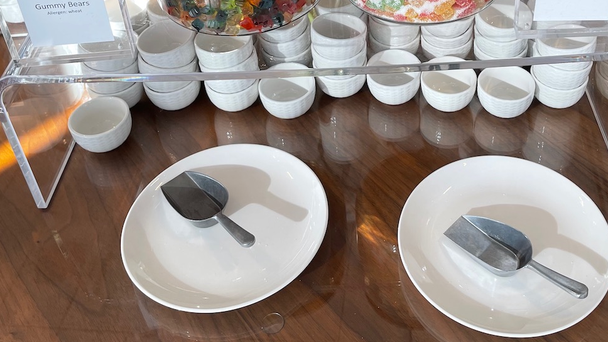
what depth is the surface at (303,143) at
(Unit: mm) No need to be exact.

1216 millimeters

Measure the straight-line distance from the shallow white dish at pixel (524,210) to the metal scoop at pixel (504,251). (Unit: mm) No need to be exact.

78 millimeters

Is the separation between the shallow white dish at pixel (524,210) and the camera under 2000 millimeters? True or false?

true

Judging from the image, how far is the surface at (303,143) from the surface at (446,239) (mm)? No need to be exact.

238 millimeters

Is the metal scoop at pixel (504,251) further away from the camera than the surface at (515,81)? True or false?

false

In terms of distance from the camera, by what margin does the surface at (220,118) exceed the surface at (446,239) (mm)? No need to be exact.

183 millimeters

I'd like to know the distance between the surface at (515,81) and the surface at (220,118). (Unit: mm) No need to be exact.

377 millimeters

